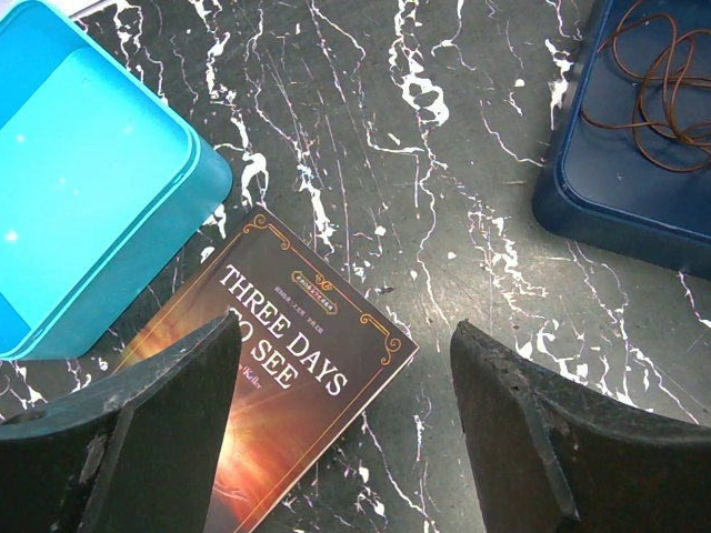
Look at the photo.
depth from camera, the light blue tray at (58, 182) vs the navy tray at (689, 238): farther
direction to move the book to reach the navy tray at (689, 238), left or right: right
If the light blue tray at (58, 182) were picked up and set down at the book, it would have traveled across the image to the right.
